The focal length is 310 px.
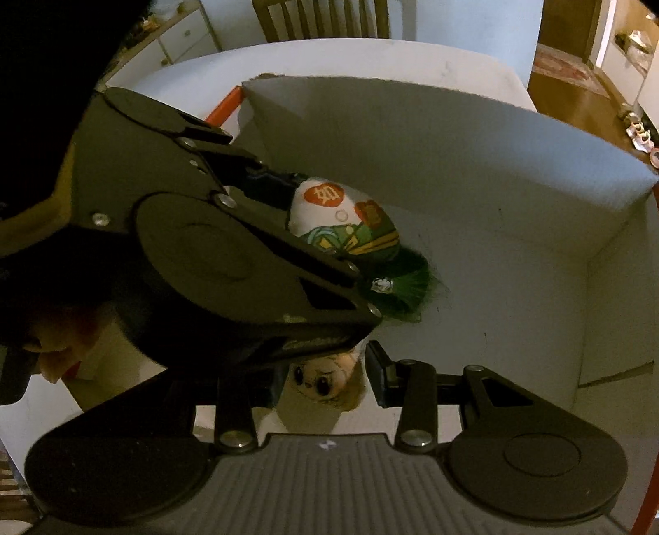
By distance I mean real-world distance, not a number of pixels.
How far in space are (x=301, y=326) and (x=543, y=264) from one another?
8.18 inches

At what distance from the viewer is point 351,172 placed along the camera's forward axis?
0.223 metres

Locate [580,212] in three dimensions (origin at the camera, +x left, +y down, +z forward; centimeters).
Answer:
(-17.3, -4.2, 15.4)

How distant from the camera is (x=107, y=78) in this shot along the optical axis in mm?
585

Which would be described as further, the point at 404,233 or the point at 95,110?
the point at 404,233

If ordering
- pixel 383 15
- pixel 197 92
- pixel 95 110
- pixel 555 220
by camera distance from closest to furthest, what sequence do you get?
pixel 95 110 < pixel 555 220 < pixel 197 92 < pixel 383 15

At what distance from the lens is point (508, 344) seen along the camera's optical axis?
0.577 feet

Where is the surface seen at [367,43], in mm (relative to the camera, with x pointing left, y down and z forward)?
(-61, -353, 368)

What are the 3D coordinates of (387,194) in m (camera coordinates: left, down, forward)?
(-0.046, -0.062, 0.228)

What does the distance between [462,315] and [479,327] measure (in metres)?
0.015

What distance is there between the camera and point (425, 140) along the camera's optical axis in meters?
0.172

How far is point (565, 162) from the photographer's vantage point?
133 mm

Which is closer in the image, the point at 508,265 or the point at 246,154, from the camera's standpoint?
the point at 246,154

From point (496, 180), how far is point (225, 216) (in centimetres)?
17.3

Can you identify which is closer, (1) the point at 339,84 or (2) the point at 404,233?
(1) the point at 339,84

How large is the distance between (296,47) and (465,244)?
0.419 m

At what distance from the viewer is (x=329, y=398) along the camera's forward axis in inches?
5.46

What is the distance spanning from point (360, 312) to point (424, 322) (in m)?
0.108

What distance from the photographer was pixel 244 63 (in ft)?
1.325

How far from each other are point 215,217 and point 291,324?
0.035 metres

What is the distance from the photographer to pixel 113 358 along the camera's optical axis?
8.59 inches

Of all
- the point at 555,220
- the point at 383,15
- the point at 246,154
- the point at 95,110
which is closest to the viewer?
the point at 95,110

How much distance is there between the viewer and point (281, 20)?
790mm
